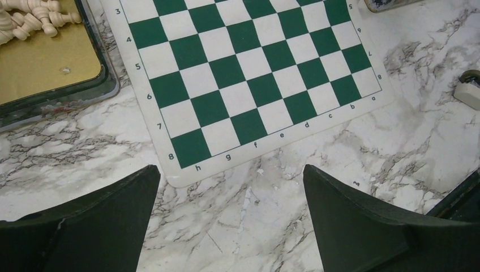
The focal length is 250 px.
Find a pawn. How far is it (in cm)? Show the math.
Position in the image: (32, 25)
Edge pixels: (19, 38), (36, 18)
Span in pixels = sqrt((36 - 19)**2 + (38 - 18)**2) = 26 px
True span ~ 2.8 cm
Depth = focal length * true span / span in pixels = 250 * 2.8 / 26 = 26.9 cm
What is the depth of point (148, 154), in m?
0.276
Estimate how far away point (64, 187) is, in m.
0.255
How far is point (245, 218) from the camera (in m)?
0.288
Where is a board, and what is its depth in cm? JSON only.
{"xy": [254, 71], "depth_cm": 31.4}
